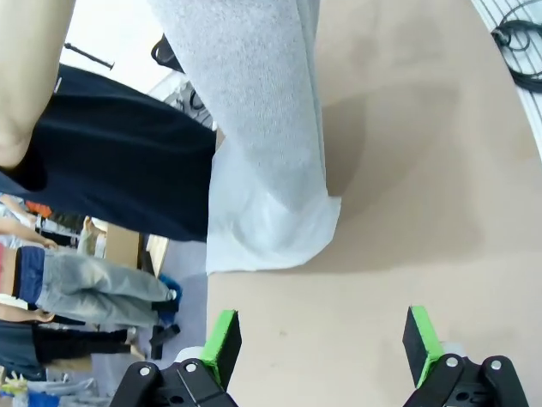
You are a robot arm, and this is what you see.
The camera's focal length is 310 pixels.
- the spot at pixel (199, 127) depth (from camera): 0.707 metres.
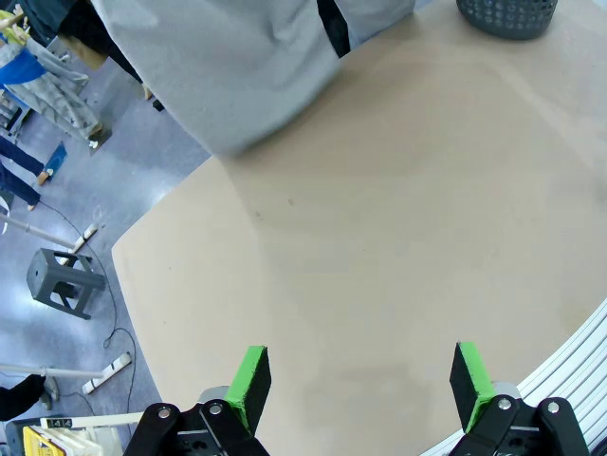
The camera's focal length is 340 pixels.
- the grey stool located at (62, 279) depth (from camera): 1.604 metres.
